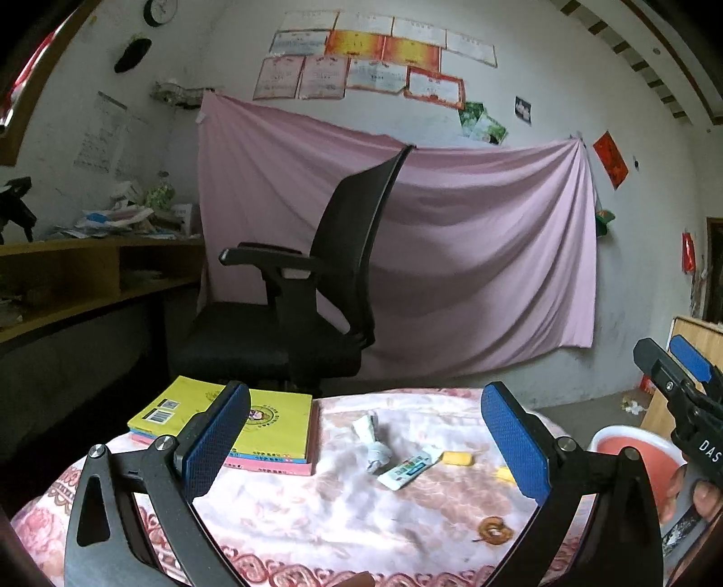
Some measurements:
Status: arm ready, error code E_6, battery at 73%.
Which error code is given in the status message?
The error code is E_6.
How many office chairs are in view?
Just one.
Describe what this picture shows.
A gripper with blue pads reaches over a table with a patterned cloth that holds books and a few small items, with a black office chair and a pink curtain behind it.
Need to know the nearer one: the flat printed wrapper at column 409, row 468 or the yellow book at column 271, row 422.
Pretty sure it's the flat printed wrapper.
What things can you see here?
I can see a stack of books, a pale bundled item, a printed packet, small yellow pieces, a brown ring-shaped item, an office chair, a pink cloth and certificates on the wall.
